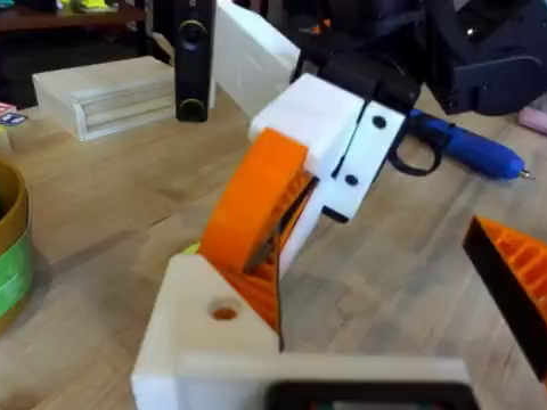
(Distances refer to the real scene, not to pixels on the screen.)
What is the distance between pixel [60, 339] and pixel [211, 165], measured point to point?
Roughly 28.8 centimetres in a straight line.
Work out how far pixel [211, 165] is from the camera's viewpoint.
I'd estimate 54.7 centimetres.
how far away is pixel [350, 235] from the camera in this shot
46.4 centimetres.
